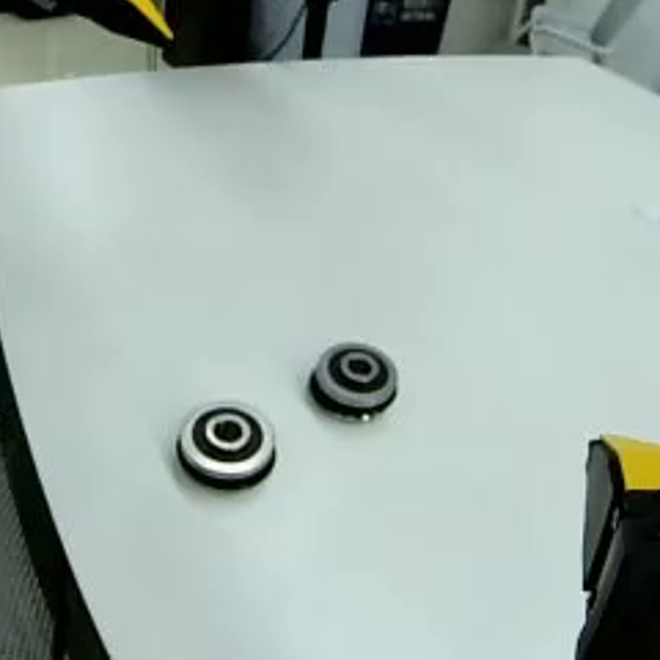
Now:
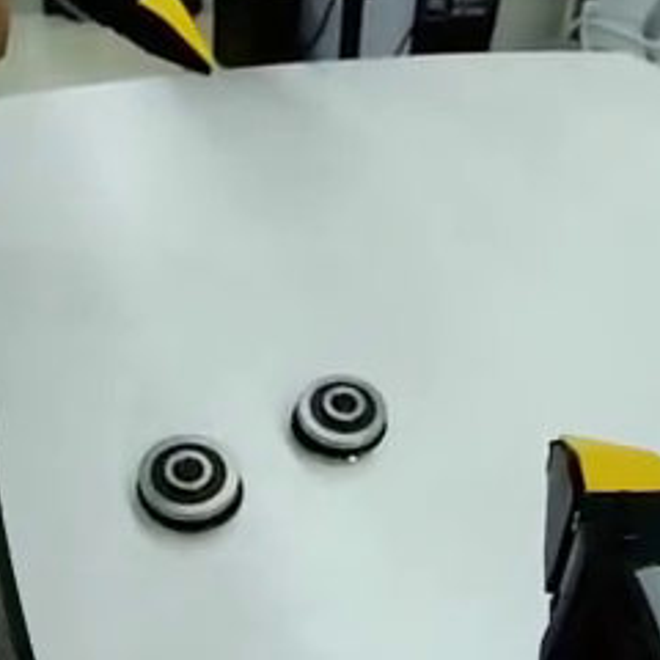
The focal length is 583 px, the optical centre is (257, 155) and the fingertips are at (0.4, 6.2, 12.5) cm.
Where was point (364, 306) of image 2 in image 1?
[361, 283]
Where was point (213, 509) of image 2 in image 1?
[251, 469]
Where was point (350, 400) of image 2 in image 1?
[365, 364]
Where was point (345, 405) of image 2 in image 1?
[360, 369]
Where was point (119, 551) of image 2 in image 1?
[164, 509]
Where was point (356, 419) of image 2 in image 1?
[370, 381]
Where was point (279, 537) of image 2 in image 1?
[309, 495]
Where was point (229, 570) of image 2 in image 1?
[268, 529]
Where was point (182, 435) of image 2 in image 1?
[220, 400]
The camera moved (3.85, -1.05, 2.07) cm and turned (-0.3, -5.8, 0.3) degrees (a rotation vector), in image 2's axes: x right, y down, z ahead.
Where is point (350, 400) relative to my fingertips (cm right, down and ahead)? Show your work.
In image 1: (365, 364)
Lens distortion: large, but it has little effect on this depth
With the camera's turn undone = (365, 364) rotated by (0.3, 5.8, -0.3) degrees = (428, 365)
Disparity in x = 428 − 350 = 78 px
Pixels from centre = 428 − 257 = 171 px
Depth = (focal length × move right − pixels from centre × move ahead) ÷ disparity = (583 × 3.85 − 171 × 2.07) ÷ 78 = (2244.55 − 353.97) ÷ 78 = 1890.58 ÷ 78 = 24.2 cm
Right of the camera ≈ 4.2 cm
Down from the camera ≈ 10.9 cm
Offset = (right, down, depth) − fingertips = (4.2, 10.9, 24.2) − (0.4, 6.2, 12.5) = (3.8, 4.7, 11.7) cm
Would the fingertips close on that exact spot? no
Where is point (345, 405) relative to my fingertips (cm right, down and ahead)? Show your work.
In image 1: (360, 369)
Lens distortion: large, but it has little effect on this depth
With the camera's turn undone = (360, 369) rotated by (0.3, 5.8, -0.3) degrees = (423, 370)
Disparity in x = 423 − 345 = 78 px
Pixels from centre = 423 − 257 = 166 px
Depth = (focal length × move right − pixels from centre × move ahead) ÷ disparity = (583 × 3.85 − 166 × 2.07) ÷ 78 = (2244.55 − 343.62) ÷ 78 = 1900.93 ÷ 78 = 24.4 cm
Right of the camera ≈ 3.9 cm
Down from the camera ≈ 11.3 cm
Offset = (right, down, depth) − fingertips = (3.9, 11.3, 24.4) − (0.4, 6.2, 12.5) = (3.5, 5.1, 11.9) cm
Would the fingertips close on that exact spot? no
